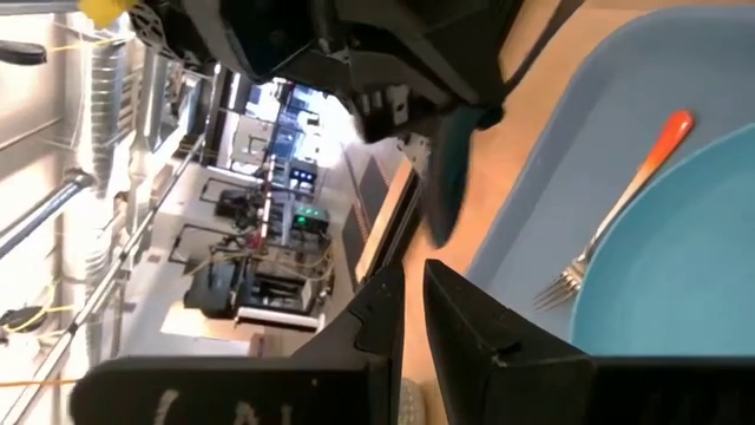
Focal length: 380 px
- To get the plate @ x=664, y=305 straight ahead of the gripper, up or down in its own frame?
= down
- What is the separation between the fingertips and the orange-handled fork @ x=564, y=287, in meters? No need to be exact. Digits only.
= 0.24
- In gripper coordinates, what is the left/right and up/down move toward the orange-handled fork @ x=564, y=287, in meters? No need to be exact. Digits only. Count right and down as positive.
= [0.14, 0.10]
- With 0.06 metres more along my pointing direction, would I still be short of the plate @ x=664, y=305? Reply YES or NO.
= YES
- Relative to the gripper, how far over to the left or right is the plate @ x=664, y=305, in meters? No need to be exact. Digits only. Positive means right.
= 0.16
